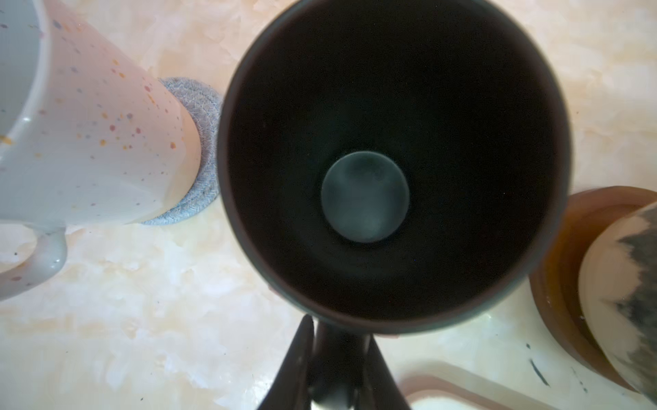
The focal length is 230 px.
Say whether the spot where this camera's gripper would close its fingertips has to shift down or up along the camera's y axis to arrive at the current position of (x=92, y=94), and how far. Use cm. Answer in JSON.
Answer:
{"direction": "up", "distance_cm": 8.4}

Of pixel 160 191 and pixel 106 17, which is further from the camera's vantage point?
pixel 106 17

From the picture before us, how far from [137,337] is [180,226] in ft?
0.23

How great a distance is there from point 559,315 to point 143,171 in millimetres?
237

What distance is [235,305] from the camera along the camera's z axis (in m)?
0.15

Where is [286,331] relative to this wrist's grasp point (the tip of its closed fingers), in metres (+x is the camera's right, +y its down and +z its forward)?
(-0.027, 0.031, 0.053)

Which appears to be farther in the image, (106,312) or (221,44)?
(221,44)

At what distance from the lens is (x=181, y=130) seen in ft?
0.44

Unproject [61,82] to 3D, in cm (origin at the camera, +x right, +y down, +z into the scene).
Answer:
(-8.5, -3.3, 7.2)

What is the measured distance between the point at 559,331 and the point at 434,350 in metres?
0.07

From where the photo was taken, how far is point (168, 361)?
147 millimetres

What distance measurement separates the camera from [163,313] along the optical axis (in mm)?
152

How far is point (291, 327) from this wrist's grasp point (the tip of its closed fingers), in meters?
0.07

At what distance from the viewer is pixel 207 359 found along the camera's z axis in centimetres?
14.6

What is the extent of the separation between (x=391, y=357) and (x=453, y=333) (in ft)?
0.14

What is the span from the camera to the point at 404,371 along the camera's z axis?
0.14 metres

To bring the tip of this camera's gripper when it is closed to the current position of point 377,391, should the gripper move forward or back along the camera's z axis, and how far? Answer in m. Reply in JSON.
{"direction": "back", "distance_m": 0.036}

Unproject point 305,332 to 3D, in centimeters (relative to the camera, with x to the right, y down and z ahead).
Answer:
(-0.9, 4.4, 7.9)

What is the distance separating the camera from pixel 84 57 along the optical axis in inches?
3.12

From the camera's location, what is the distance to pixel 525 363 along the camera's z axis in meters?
0.14

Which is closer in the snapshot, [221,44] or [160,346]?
[160,346]

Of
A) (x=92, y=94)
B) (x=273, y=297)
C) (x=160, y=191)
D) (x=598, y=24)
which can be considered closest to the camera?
(x=92, y=94)

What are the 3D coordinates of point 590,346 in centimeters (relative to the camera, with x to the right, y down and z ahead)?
(14.4, 7.9, 12.8)

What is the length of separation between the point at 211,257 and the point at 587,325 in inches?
8.89

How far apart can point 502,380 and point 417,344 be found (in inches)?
2.03

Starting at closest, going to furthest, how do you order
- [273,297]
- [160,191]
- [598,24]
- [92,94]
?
[92,94] < [160,191] < [273,297] < [598,24]

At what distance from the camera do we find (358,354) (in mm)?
69
